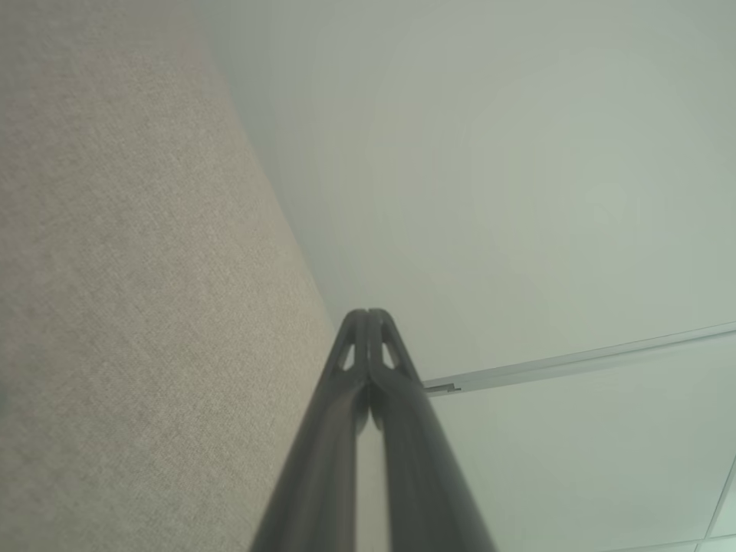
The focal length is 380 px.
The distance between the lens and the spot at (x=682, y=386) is 83.1 centimetres.
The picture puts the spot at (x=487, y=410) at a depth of 94.9 centimetres.
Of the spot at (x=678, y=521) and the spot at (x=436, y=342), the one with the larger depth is the spot at (x=678, y=521).
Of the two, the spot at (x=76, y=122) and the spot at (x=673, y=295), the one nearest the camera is the spot at (x=76, y=122).
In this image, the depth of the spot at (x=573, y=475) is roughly 103.3 centimetres.
